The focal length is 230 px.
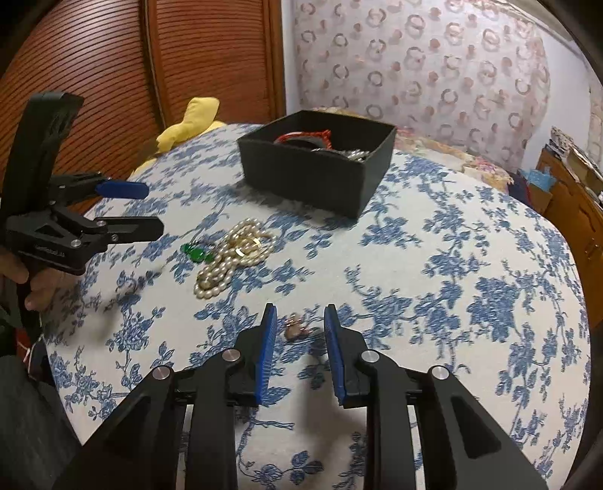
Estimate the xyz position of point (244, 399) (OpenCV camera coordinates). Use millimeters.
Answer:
(-18, 47, 64)

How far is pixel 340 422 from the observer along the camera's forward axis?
9.7 cm

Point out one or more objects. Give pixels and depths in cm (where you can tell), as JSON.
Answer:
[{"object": "small pinkish-brown trinket", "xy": [296, 328], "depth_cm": 13.6}, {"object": "gold ring", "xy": [247, 247]}, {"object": "ribbed wooden door", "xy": [94, 64]}]

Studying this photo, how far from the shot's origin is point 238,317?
142 mm

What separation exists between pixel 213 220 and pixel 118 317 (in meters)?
0.13

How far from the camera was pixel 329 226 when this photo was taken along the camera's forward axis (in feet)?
0.64

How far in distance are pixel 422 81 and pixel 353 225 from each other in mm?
2007

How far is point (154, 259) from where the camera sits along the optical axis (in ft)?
0.59

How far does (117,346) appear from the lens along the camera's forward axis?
123 mm

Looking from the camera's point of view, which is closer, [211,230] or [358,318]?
[358,318]

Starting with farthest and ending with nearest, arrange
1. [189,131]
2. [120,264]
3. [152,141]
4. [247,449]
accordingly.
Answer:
[189,131] → [152,141] → [120,264] → [247,449]

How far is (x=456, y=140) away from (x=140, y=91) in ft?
7.16

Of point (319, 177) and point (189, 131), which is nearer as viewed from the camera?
point (319, 177)

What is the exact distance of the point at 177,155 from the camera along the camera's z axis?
341mm

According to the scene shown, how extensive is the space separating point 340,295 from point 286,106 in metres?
2.35

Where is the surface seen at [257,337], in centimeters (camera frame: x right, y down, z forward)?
(-1.8, 3.4, 9.1)

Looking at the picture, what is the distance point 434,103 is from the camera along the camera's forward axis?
1377 millimetres

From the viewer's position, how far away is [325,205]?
204mm
